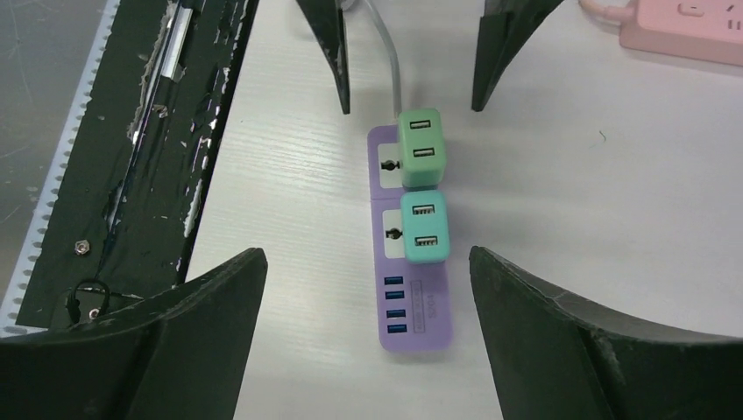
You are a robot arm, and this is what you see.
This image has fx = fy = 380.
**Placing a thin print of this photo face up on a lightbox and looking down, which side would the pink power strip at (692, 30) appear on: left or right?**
right

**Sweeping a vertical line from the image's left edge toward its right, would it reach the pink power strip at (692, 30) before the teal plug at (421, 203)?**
no

